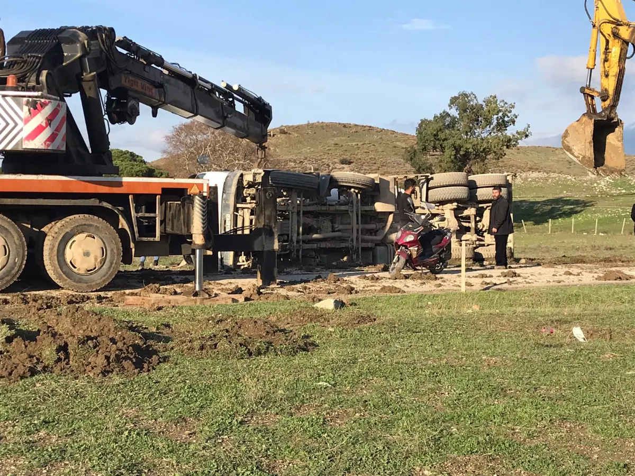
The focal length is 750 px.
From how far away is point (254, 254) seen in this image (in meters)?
16.1

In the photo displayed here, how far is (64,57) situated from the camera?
11695 millimetres

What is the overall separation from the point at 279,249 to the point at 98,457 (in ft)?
39.3

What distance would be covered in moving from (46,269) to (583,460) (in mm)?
9126

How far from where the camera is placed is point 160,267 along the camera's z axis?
55.2ft

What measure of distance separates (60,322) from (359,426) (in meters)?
4.45

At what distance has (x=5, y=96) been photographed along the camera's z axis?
33.3 feet

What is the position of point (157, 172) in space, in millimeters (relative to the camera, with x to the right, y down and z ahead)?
(-9663, -3958, 45375)

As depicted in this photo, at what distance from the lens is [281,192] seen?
16.1 meters

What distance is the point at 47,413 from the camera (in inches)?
197

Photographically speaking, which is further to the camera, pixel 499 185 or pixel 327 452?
pixel 499 185

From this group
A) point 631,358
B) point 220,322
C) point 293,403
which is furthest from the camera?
point 220,322

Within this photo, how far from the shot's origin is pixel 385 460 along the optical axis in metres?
4.17

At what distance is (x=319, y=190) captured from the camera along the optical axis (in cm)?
1686

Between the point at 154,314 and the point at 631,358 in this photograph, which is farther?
the point at 154,314

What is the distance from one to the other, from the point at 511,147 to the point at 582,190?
44.7ft

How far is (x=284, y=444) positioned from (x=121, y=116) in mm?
9742

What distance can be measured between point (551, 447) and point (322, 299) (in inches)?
258

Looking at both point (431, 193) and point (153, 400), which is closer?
point (153, 400)

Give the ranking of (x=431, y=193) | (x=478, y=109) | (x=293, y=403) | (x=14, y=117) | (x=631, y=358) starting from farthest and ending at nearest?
1. (x=478, y=109)
2. (x=431, y=193)
3. (x=14, y=117)
4. (x=631, y=358)
5. (x=293, y=403)

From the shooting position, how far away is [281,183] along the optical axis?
15734 millimetres

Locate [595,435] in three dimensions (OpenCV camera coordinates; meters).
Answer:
(1.73, 1.23, 4.66)

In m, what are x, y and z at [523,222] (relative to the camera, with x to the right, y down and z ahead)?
(10.00, -0.73, 36.44)
